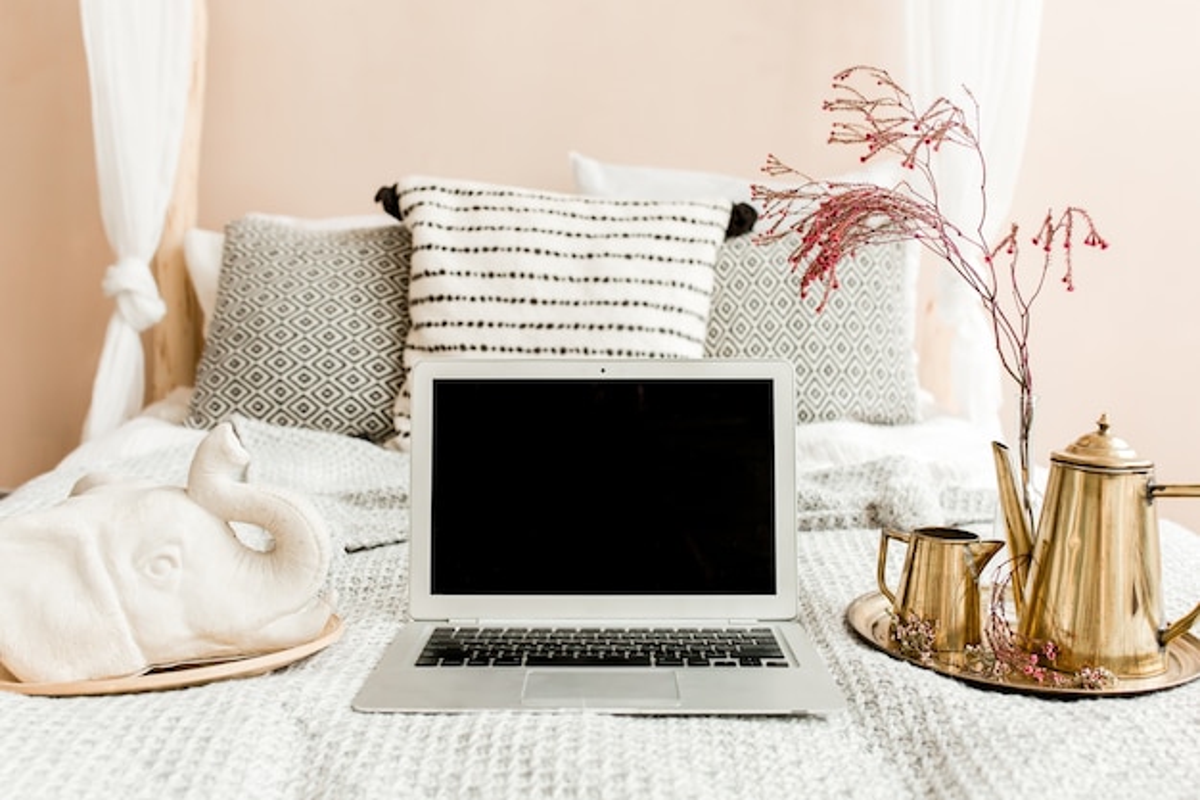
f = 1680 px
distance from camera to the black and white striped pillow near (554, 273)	2.15 metres
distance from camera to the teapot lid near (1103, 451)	1.27 metres
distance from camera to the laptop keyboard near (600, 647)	1.33 metres
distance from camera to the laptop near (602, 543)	1.41 metres
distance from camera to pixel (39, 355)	2.84 metres
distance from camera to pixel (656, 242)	2.18 metres
